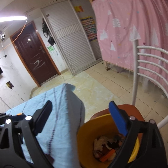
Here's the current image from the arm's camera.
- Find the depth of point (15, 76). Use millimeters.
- 1616 millimeters or so.
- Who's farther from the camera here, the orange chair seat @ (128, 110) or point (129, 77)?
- Farther: point (129, 77)
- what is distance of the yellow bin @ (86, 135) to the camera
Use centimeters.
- About 31.2 centimeters.
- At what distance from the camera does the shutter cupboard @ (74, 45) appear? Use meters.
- Close to 1.752 meters.
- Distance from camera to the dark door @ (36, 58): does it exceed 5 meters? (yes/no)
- No
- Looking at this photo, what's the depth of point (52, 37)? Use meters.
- 1.478 meters from the camera.
